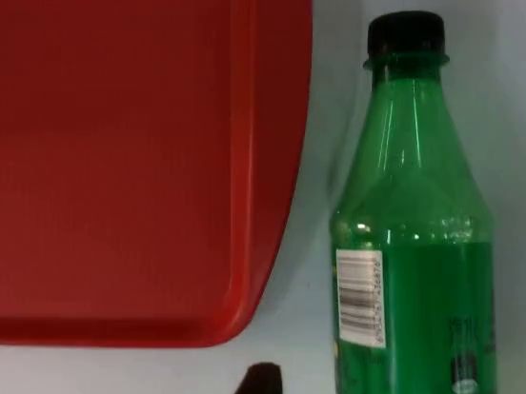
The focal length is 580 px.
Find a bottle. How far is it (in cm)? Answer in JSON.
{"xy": [412, 224], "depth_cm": 20.2}
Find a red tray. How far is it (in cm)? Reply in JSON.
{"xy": [153, 114], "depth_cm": 26.5}
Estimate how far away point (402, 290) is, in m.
0.199
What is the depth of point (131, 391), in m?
0.275
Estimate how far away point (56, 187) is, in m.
0.269
